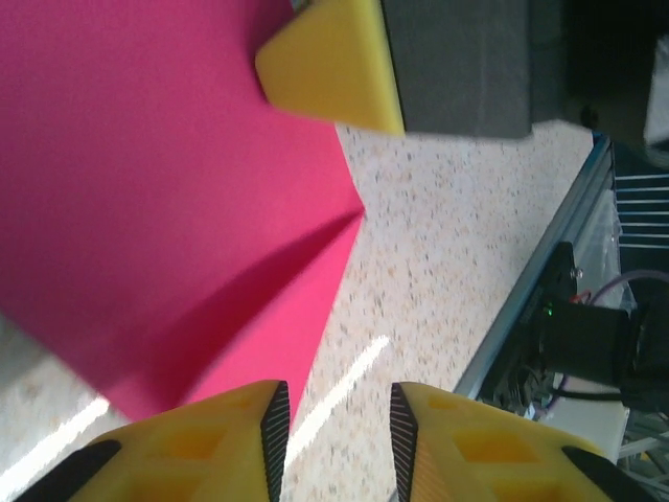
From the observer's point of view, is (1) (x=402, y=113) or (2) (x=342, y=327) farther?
(2) (x=342, y=327)

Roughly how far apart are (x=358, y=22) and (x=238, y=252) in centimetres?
8.2

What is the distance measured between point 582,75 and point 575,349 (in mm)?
278

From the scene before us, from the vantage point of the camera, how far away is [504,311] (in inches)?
12.67

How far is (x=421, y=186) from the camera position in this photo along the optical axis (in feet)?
0.736

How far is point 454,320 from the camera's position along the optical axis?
0.261 metres

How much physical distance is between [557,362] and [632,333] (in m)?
0.059

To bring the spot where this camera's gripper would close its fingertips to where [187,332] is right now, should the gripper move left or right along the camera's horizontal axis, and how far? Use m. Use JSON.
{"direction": "left", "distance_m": 0.048}

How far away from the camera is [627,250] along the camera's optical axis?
586 millimetres

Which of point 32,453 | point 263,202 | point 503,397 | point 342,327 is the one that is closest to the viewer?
point 32,453

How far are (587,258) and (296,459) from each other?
1.465ft

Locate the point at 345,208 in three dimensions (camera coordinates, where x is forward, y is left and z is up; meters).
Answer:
(0.172, -0.005, 0.018)

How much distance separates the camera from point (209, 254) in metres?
0.131

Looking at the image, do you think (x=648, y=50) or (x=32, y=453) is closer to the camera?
(x=648, y=50)

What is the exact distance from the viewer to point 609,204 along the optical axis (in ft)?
1.761

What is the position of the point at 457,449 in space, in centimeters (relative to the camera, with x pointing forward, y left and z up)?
(6.3, -1.9, -3.1)

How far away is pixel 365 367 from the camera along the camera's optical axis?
0.201 metres

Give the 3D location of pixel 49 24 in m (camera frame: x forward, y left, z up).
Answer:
(0.096, 0.068, 0.054)

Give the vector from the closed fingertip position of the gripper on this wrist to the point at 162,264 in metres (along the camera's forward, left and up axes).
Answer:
(0.028, 0.052, 0.030)

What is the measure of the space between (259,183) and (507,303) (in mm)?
256

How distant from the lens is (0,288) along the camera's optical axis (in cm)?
9.6

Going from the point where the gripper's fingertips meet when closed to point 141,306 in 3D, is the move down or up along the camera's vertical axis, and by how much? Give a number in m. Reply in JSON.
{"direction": "up", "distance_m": 0.018}

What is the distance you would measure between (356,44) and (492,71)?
0.030 metres

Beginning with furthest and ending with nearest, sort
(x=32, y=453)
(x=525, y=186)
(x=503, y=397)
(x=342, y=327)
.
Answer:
(x=525, y=186), (x=503, y=397), (x=342, y=327), (x=32, y=453)

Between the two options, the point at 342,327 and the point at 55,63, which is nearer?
the point at 55,63

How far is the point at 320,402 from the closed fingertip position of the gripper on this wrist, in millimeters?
94

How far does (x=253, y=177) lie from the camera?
0.447ft
